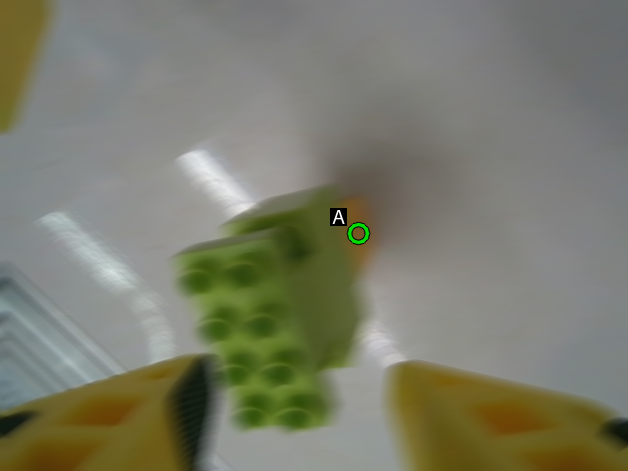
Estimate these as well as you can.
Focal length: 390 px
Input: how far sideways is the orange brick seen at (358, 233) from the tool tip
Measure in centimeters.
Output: For the orange brick seen at (358, 233): 2.1 centimetres right.
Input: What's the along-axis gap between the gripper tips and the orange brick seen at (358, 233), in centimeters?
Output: The orange brick seen at (358, 233): 10.2 centimetres.
